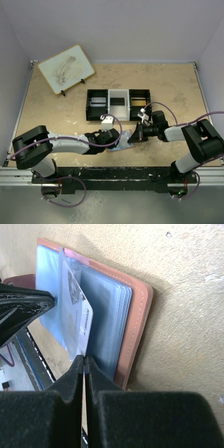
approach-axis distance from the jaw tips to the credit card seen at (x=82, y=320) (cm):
1.1
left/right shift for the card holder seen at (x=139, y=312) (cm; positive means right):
3.1
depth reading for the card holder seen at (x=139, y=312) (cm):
10.1
